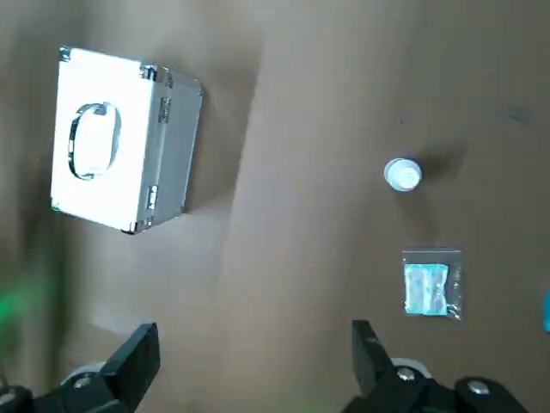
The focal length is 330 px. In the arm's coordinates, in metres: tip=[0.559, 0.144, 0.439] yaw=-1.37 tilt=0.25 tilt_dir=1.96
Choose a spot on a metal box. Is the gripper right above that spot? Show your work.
Metal box: pixel (126, 116)
Where the gripper would land: (334, 199)
Offset right in the picture: about -0.276 m
Offset up in the picture: about 0.132 m
Picture right, in the arm's axes = (cos(yaw), sin(yaw)) = (cos(-1.37), sin(-1.37)) = (0.199, -0.980)
Picture up, in the arm's axes = (-sin(yaw), cos(yaw)) = (0.980, 0.199)
Move = offset right * picture right + offset up * picture up = -0.276 * (0.199, -0.980) + 0.132 * (0.980, 0.199) = (0.074, 0.297) m
Goal = tip + move = (0.559, 0.144) + (0.074, 0.297) = (0.633, 0.441) m
Length of the move = sqrt(0.074^2 + 0.297^2) = 0.306 m
Lined up (within 0.02 m)? 0.306 >= 0.02, so no
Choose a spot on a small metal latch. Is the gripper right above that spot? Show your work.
Small metal latch: pixel (167, 101)
Where the gripper would land: (334, 199)
Offset right in the picture: about -0.235 m
Offset up in the picture: about 0.156 m
Picture right, in the arm's axes = (cos(yaw), sin(yaw)) = (cos(-1.37), sin(-1.37)) = (0.199, -0.980)
Picture up, in the arm's axes = (-sin(yaw), cos(yaw)) = (0.980, 0.199)
Move = offset right * picture right + offset up * picture up = -0.235 * (0.199, -0.980) + 0.156 * (0.980, 0.199) = (0.106, 0.261) m
Goal = tip + move = (0.559, 0.144) + (0.106, 0.261) = (0.665, 0.405) m
Length of the move = sqrt(0.106^2 + 0.261^2) = 0.282 m
Lined up (within 0.02 m)? 0.282 >= 0.02, so no
